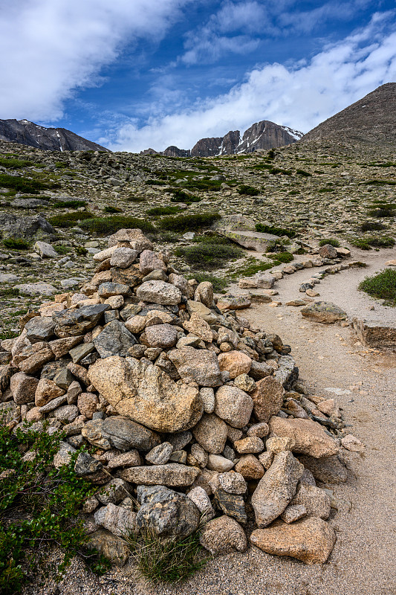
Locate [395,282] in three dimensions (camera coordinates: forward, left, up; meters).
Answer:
(15.38, -10.39, 0.76)

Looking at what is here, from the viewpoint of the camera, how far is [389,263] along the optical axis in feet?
66.5

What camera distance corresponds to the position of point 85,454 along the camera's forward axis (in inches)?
177

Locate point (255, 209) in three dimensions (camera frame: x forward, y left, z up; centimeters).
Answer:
(3556, -695, 1070)

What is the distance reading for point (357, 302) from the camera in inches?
584

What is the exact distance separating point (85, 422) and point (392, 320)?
40.3ft

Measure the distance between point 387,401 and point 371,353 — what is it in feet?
9.47

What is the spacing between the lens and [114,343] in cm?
581

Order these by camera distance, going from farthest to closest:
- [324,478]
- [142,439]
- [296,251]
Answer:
[296,251]
[324,478]
[142,439]

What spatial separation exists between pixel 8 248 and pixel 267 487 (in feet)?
64.9

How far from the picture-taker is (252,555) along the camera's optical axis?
4074 mm

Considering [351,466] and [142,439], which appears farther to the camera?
[351,466]

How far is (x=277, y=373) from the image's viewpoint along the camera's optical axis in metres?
7.79

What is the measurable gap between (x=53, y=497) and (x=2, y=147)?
6609 cm

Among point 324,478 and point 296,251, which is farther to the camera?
point 296,251

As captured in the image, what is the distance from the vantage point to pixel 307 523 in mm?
4305

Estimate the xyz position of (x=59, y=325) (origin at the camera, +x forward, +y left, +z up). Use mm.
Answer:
(6188, 2923, -589)

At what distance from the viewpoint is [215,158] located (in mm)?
70188

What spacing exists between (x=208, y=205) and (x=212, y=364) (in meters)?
33.0

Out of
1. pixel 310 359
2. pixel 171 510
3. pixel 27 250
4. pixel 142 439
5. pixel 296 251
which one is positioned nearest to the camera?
pixel 171 510

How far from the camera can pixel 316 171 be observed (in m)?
54.3

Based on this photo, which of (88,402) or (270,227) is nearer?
(88,402)

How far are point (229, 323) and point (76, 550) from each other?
590 centimetres
